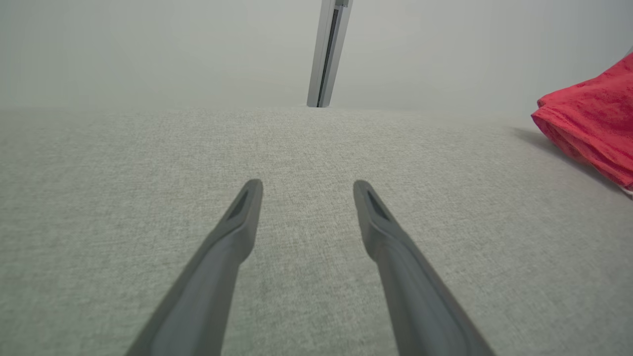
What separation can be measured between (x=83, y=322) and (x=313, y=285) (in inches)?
3.85

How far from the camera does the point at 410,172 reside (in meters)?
0.209

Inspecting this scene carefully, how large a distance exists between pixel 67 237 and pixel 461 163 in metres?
0.301

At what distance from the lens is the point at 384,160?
21.8 cm

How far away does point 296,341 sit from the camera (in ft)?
0.327

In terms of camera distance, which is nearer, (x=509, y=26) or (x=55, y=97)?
(x=55, y=97)

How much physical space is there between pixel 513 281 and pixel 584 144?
0.262 m

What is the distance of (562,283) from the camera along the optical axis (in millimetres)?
142

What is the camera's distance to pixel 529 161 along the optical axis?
0.885 ft

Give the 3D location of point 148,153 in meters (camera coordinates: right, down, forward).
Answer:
(-0.130, -0.013, 0.185)

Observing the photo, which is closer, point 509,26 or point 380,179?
point 380,179

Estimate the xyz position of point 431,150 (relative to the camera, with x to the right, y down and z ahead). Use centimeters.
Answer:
(12.1, -2.0, 25.1)

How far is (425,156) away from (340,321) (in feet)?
0.588

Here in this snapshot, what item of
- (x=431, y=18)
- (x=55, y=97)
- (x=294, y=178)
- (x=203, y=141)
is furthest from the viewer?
(x=431, y=18)

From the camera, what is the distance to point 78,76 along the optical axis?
458 mm

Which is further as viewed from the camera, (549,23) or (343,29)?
(549,23)

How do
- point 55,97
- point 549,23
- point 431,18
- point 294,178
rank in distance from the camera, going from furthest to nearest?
point 549,23 > point 431,18 > point 55,97 > point 294,178

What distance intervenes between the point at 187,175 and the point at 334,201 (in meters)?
0.105

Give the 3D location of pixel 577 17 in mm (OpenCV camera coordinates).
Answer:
(780, -456, 661)

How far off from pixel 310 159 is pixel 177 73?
46.1 centimetres

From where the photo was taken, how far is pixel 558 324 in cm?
12.2

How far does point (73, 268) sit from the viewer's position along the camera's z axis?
108 millimetres

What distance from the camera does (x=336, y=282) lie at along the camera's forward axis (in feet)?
0.398
